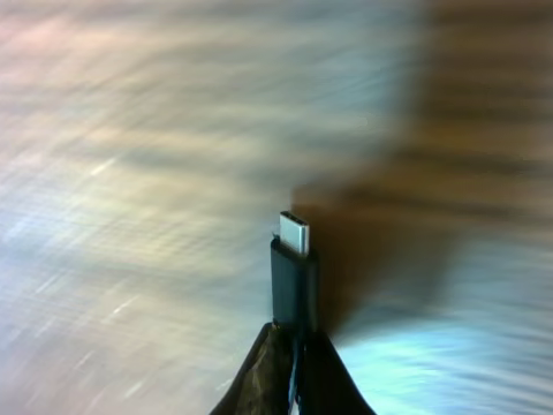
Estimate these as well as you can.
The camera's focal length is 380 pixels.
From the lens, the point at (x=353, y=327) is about 9.2 centimetres away.
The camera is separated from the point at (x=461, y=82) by 6.0 centimetres.
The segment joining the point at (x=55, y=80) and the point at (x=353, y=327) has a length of 8.9 centimetres.
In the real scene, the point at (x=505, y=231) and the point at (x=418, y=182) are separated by 1.9 centimetres, point to point.
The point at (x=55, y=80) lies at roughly 8.4 centimetres from the camera.
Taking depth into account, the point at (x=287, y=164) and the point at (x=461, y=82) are 3.5 centimetres apart.
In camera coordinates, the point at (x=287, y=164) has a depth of 7.6 centimetres.
